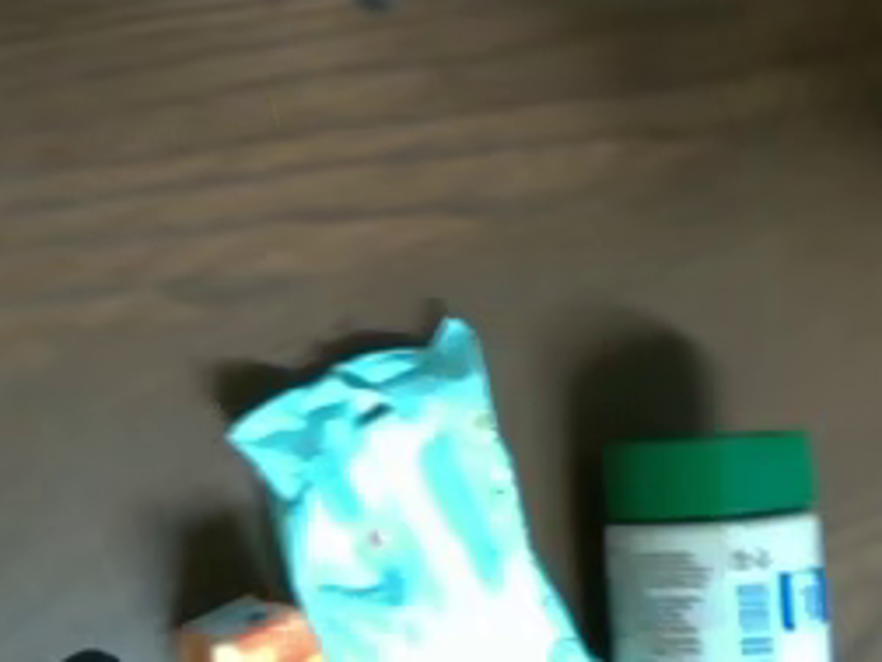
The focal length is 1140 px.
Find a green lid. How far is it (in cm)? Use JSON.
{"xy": [726, 474], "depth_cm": 33.3}
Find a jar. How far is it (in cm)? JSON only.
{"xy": [719, 607], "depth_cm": 33.0}
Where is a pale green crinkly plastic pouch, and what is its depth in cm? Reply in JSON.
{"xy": [376, 450], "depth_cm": 33.0}
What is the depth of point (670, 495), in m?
0.340
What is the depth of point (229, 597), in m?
0.331
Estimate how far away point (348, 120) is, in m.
0.365
